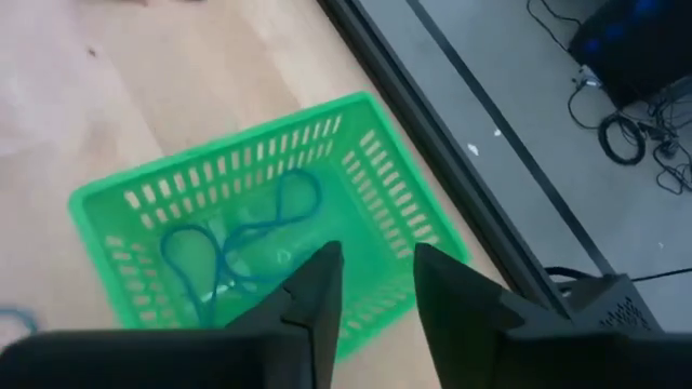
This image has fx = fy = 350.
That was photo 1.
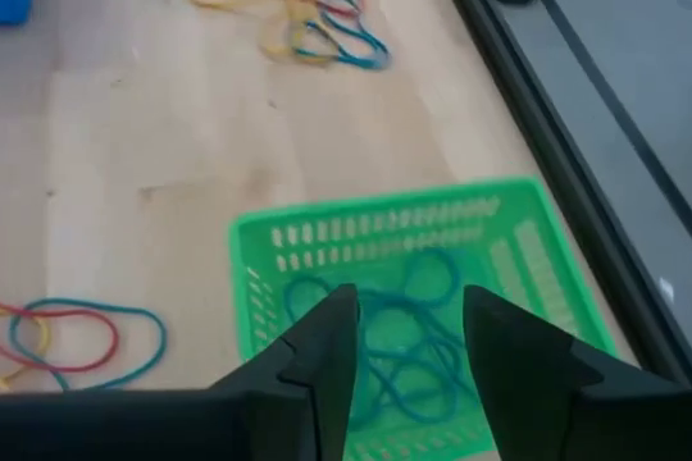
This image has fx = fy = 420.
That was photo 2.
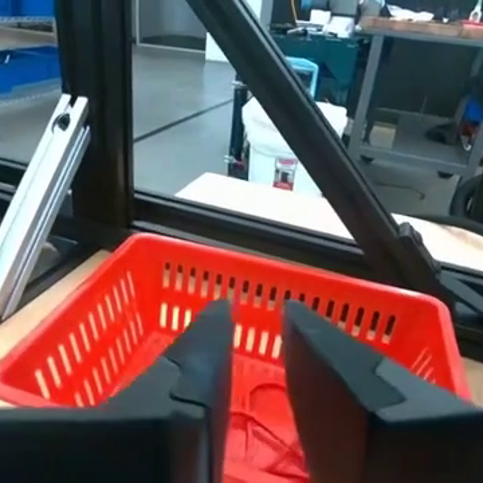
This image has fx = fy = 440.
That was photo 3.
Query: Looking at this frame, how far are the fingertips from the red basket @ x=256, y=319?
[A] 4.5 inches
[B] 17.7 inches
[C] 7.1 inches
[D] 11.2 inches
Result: A
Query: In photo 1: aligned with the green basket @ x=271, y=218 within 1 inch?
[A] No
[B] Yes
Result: A
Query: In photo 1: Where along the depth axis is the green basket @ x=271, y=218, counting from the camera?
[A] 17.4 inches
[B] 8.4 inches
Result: B
